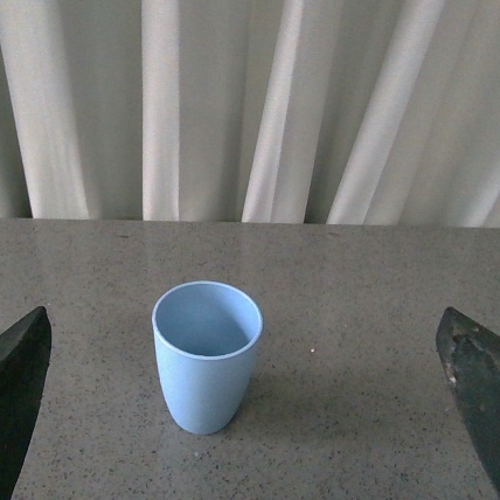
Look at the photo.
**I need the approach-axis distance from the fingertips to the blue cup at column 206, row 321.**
21.8 centimetres

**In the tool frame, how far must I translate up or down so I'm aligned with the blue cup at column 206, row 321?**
19.2 centimetres down

